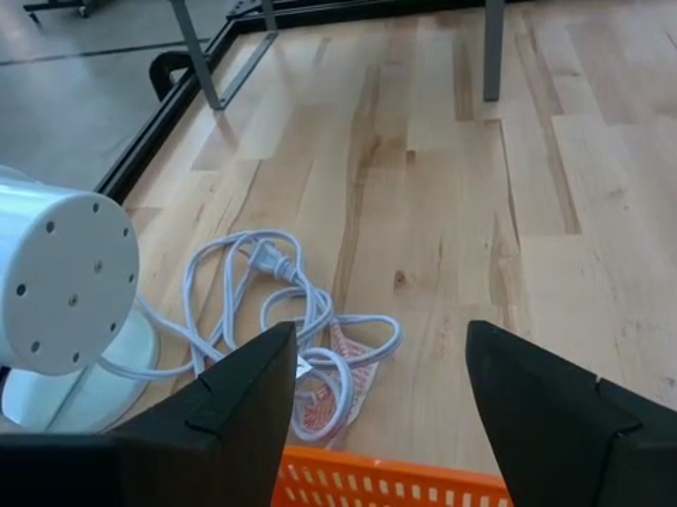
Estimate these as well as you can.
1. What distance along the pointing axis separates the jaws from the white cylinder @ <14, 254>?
7.9 cm in the pointing direction.
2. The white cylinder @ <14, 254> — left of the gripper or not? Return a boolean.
true
